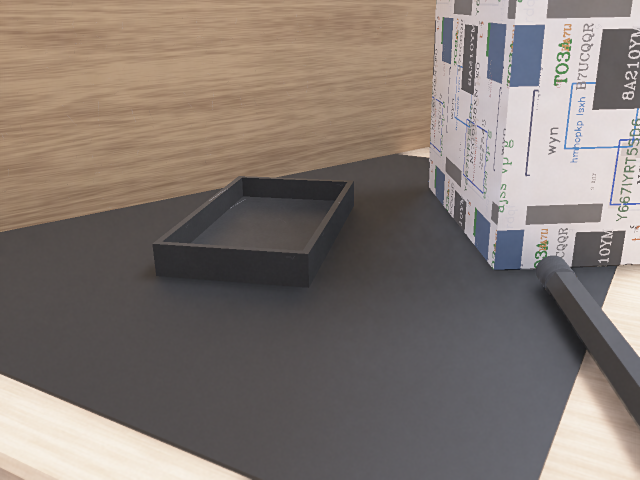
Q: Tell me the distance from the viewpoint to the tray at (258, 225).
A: Around 10.6 in
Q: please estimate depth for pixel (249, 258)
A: Around 8.6 in
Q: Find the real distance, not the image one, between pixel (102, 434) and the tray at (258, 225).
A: Around 5.3 in
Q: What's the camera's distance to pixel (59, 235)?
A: Around 10.7 in
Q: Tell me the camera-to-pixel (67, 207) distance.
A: Around 11.5 in
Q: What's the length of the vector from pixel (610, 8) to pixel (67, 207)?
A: Around 9.1 in
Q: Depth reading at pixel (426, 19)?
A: Around 15.2 in
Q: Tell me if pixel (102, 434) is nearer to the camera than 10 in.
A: Yes
